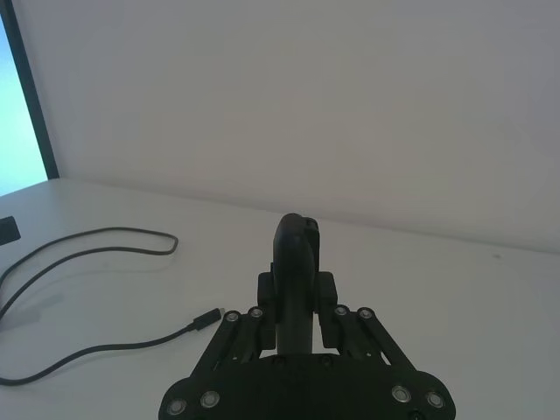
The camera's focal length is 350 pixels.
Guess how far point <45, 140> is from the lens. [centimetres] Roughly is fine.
75 cm
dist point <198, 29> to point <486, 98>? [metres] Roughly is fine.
0.43 m
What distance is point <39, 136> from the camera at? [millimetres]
743 mm
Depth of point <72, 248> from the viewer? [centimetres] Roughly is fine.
49 cm
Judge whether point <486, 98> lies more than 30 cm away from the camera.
yes
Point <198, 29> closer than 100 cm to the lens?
yes
